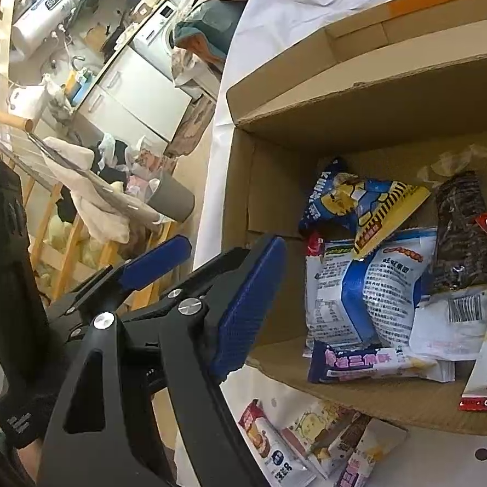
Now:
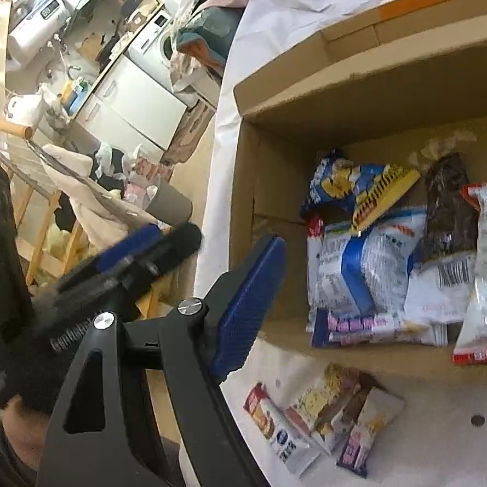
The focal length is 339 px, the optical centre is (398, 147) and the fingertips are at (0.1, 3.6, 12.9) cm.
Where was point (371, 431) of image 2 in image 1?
[370, 461]
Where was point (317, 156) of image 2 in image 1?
[317, 168]
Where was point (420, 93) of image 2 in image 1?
[434, 105]
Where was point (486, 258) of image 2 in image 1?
out of view
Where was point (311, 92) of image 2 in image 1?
[309, 101]
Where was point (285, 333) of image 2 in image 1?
[279, 363]
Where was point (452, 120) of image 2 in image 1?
[468, 133]
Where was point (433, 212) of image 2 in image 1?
[444, 237]
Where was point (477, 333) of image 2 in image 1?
out of view
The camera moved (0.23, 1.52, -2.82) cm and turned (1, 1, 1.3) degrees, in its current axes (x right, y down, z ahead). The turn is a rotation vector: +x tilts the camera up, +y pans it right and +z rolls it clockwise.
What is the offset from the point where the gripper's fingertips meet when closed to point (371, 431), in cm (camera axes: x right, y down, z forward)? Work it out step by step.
Same point in image 1: (370, 461)
Lens distortion: too large to triangulate
Estimated depth ~ 18.8 cm
Right of the camera ~ -2.0 cm
Down from the camera ~ 21.6 cm
Offset = (right, down, depth) - fingertips = (-2.0, 21.6, 18.8) - (0.1, 3.6, 12.9) = (-2.1, 18.0, 5.9) cm
Between the fingers? no
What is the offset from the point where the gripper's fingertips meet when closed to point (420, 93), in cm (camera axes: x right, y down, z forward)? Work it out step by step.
Same point in image 1: (434, 105)
Lens distortion: small
Corrected for the turn = (434, 105) rotated by (-1, -1, -1.3) degrees = (427, 110)
Shift in y = 110 - 93 = 17 px
Pixels from centre = 110 - 147 = -37 px
Depth = (focal length * move down - pixels from centre * move ahead) / shift = (339 * 1.52 - (-37) * (-2.82)) / 17 = (515.28 - 104.34) / 17 = 410.94 / 17 = 24.2 cm
Right of the camera = (x - centre x) * depth / focal length = (420 - 398) * 24.2 / 339 = 1.6 cm
Down from the camera = (y - centre y) * depth / focal length = (93 - 147) * 24.2 / 339 = -3.9 cm
Offset = (right, down, depth) - fingertips = (1.6, -3.9, 24.2) - (0.1, 3.6, 12.9) = (1.5, -7.5, 11.3) cm
Between the fingers? no
